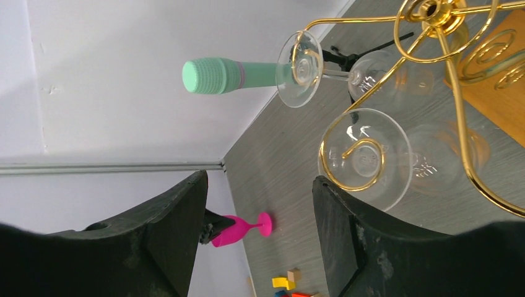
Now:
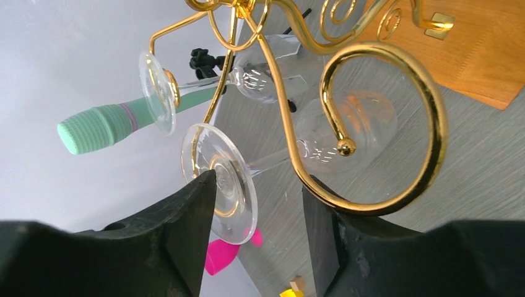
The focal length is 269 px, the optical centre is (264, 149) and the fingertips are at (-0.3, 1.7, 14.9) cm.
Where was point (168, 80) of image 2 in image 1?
[319, 62]
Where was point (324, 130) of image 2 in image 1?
[432, 152]
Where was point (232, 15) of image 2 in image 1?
[422, 32]
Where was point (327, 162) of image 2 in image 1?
[423, 177]
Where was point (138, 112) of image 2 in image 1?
[249, 74]
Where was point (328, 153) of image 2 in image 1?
[428, 170]
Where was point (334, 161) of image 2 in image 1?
[429, 179]
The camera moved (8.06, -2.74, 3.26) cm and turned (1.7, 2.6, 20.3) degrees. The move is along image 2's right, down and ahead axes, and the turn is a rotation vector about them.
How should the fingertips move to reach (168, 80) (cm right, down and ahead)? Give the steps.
In image 1: (319, 62)
Lens distortion: small
Without the rotation = (319, 62) rotated by (-1.7, -2.6, -20.3) degrees = (275, 60)
Shift in x = 275 - 168 = 107 px
Pixels from centre = 275 - 264 = 11 px
Depth = (focal length * move right - pixels from centre * move ahead) / shift = (269 * 8.06 - 11 * 3.26) / 107 = (2168.14 - 35.86) / 107 = 2132.28 / 107 = 19.9 cm
Right of the camera = (x - centre x) * depth / focal length = (168 - 264) * 19.9 / 269 = -7.1 cm
Down from the camera = (y - centre y) * depth / focal length = (80 - 149) * 19.9 / 269 = -5.1 cm
Offset = (right, down, depth) - fingertips = (-7.1, -5.1, 19.9) - (-0.3, 1.7, 14.9) = (-6.8, -6.8, 5.0) cm
Would the fingertips close on that exact spot? no
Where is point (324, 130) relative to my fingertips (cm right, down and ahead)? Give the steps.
In image 1: (432, 152)
Lens distortion: small
Without the rotation = (432, 152) rotated by (-1.7, -2.6, -20.3) degrees = (408, 105)
Shift in x = 408 - 324 = 84 px
Pixels from centre = 408 - 264 = 144 px
Depth = (focal length * move right - pixels from centre * move ahead) / shift = (269 * 8.06 - 144 * 3.26) / 84 = (2168.14 - 469.44) / 84 = 1698.7 / 84 = 20.2 cm
Right of the camera = (x - centre x) * depth / focal length = (324 - 264) * 20.2 / 269 = 4.5 cm
Down from the camera = (y - centre y) * depth / focal length = (130 - 149) * 20.2 / 269 = -1.4 cm
Offset = (right, down, depth) - fingertips = (4.5, -1.4, 20.2) - (-0.3, 1.7, 14.9) = (4.8, -3.1, 5.3) cm
Would the fingertips close on that exact spot? no
